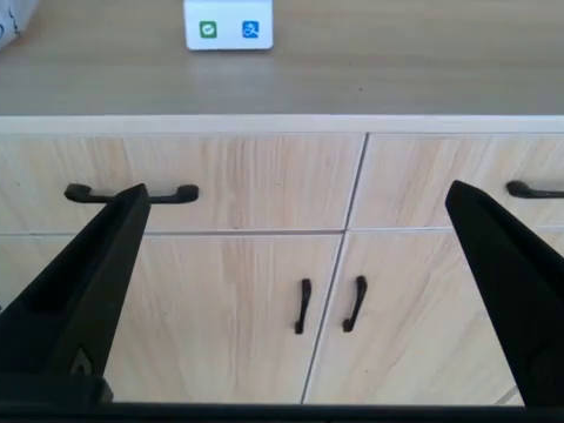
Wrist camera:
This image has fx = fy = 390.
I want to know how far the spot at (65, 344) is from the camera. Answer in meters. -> 0.070 m.
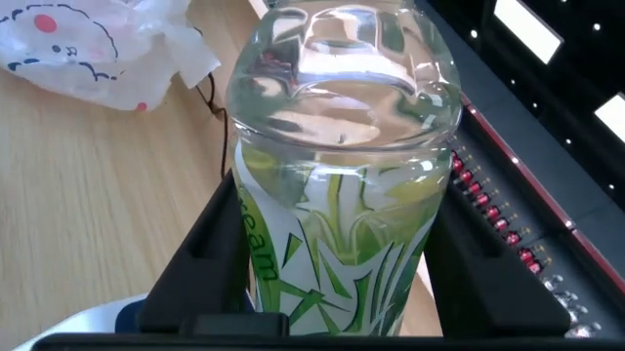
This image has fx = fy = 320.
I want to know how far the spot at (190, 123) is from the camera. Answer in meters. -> 0.435 m.
